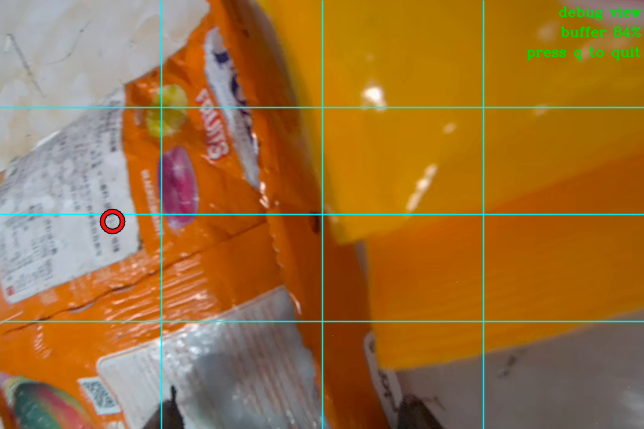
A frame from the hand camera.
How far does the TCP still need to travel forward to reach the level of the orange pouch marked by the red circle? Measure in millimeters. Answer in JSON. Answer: {"estimate_mm": 26}
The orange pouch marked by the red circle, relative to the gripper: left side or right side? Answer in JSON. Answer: {"estimate": "left"}
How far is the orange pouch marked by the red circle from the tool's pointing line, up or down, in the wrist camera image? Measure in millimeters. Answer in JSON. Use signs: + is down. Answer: {"down_mm": -35}
